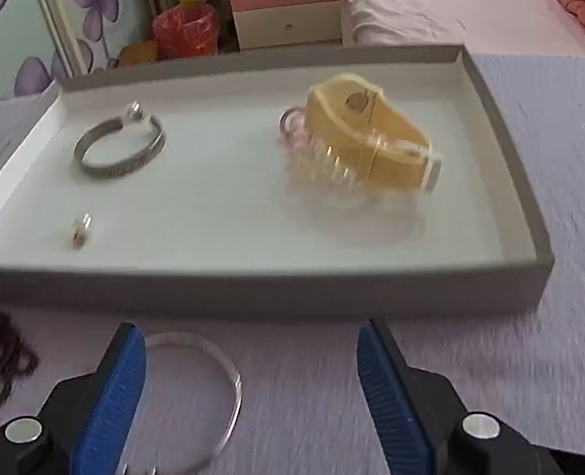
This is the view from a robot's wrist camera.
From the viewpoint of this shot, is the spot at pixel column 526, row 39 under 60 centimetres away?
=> no
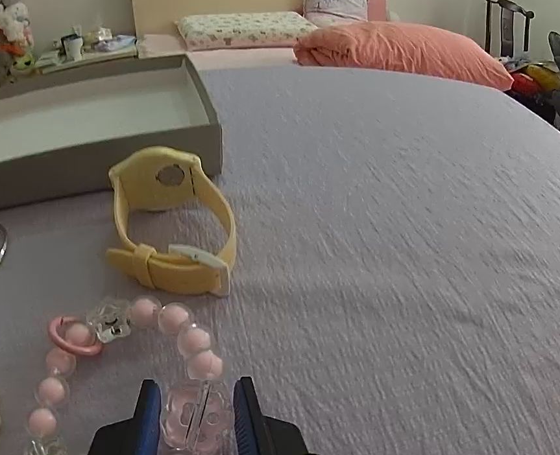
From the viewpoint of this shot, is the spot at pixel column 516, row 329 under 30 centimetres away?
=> yes
